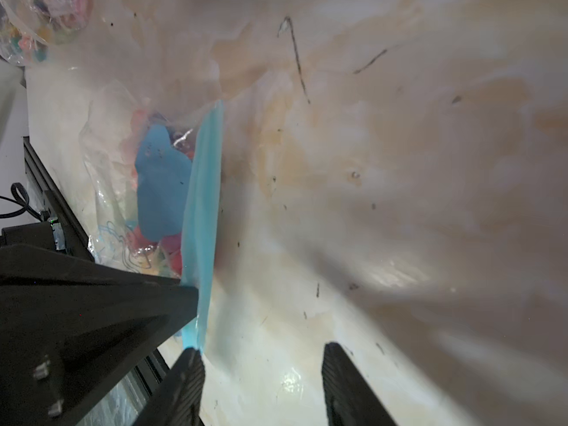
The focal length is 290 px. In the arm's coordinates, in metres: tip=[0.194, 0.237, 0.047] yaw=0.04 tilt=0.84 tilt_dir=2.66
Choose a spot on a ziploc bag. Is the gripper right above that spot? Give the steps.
Ziploc bag: pixel (149, 154)
Where the gripper would land: (330, 321)
Error right in the image ≈ -0.085 m
Error up in the image ≈ 0.067 m
Image right, in the arm's axes = (cos(yaw), sin(yaw)) = (cos(0.04), sin(0.04)) = (0.999, 0.040)
Image up, in the arm's axes = (-sin(yaw), cos(yaw)) = (-0.040, 0.999)
Move = error right × image right + error up × image up = -0.085 × (0.999, 0.040) + 0.067 × (-0.040, 0.999) = (-0.088, 0.064) m
New position = tip + move = (0.194, 0.237) + (-0.088, 0.064) = (0.106, 0.301) m
Length of the move = √((-0.088)² + 0.064²) = 0.109 m
Lined up (within 0.02 m)? 0.109 ≥ 0.02, so no
